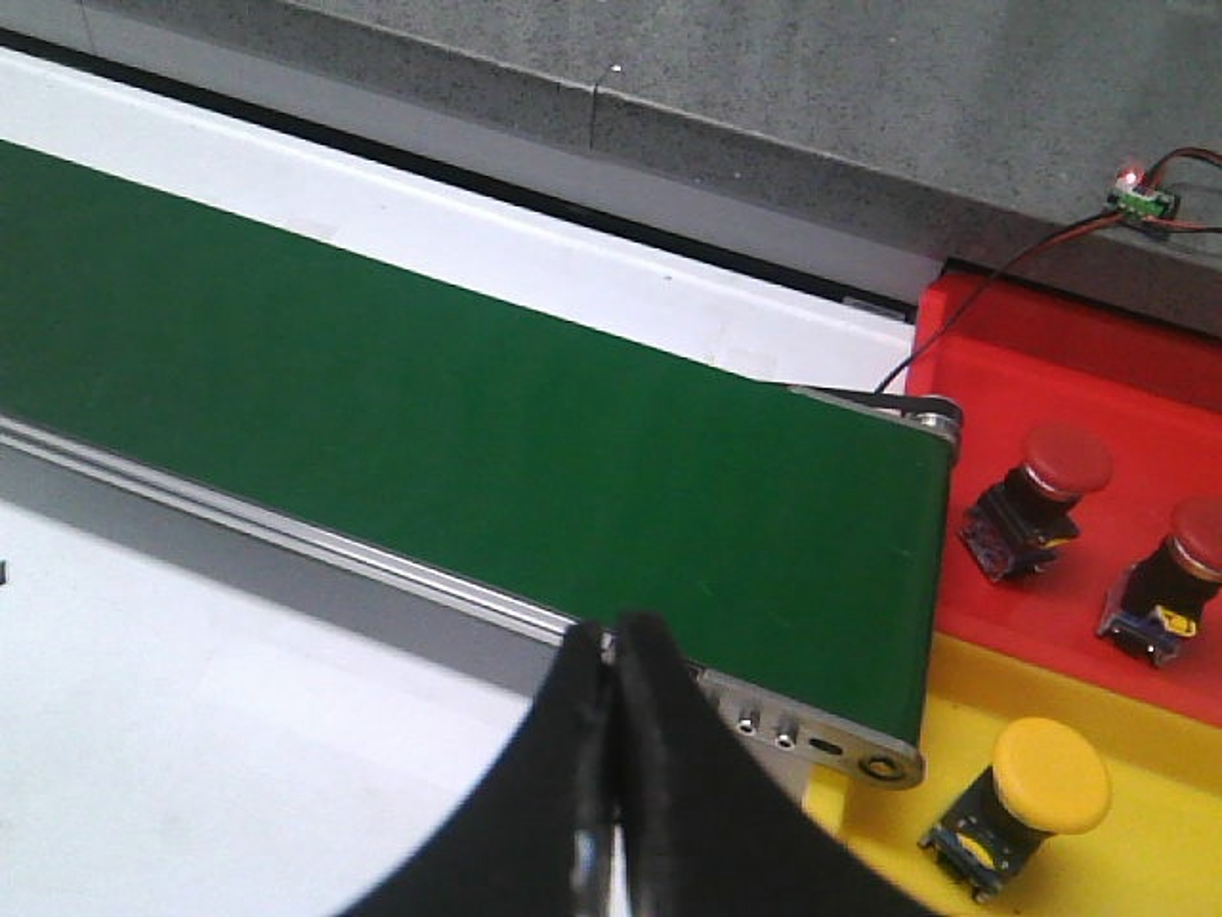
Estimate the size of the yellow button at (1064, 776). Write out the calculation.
Real span ≈ 3.7 cm
Opposite edges: (995, 776), (1108, 776)
Span in the image = 1108 - 995 = 113 px
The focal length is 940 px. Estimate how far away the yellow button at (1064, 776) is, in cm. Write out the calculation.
Depth = focal length · real span / span in the image = 940 · 3.7 / 113 = 30.8 cm
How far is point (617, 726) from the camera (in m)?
0.09
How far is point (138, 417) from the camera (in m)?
0.38
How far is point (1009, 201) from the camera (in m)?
0.50
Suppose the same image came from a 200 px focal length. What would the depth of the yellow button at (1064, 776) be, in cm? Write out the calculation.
Depth = focal length · real span / span in the image = 200 · 3.7 / 113 = 6.5 cm
